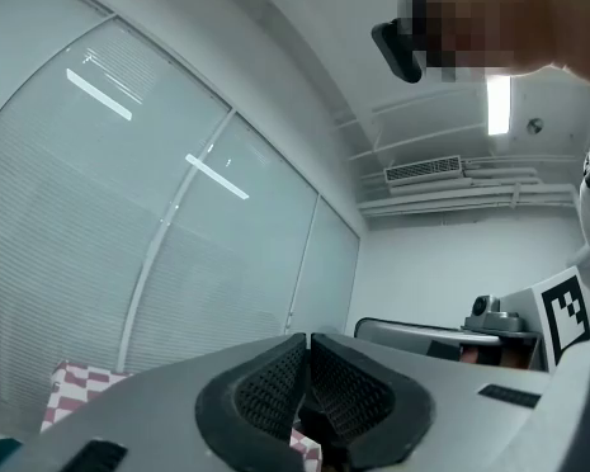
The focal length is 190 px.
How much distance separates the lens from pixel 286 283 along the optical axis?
1498 millimetres

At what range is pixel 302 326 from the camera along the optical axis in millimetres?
1605

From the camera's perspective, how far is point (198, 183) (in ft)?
3.371

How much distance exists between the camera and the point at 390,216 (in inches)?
108.04

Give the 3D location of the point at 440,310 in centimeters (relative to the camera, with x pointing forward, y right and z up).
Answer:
(176.6, 166.6, -85.8)

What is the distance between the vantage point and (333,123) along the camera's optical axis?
7.238 ft

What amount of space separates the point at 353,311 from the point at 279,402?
247.0 centimetres

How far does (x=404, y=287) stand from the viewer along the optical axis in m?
2.118

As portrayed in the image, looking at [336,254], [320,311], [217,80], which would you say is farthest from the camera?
[336,254]

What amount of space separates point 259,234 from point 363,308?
169.5cm

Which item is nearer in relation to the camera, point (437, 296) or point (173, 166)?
point (173, 166)

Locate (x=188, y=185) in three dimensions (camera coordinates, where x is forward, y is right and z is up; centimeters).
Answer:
(98.2, -59.1, 27.7)

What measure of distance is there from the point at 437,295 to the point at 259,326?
2016mm

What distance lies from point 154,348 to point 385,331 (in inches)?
44.87

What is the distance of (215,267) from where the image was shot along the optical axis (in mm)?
1083

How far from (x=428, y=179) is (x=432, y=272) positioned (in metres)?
1.142

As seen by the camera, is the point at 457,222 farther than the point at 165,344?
Yes

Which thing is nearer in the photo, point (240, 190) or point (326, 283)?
point (240, 190)

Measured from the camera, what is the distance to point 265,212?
1393mm

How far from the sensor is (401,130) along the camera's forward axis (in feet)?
6.526

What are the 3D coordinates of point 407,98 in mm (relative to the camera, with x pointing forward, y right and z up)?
(1592, 1179, 1488)

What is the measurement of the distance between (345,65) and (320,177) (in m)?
1.198

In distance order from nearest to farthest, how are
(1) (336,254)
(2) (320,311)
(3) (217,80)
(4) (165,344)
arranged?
(4) (165,344) → (3) (217,80) → (2) (320,311) → (1) (336,254)
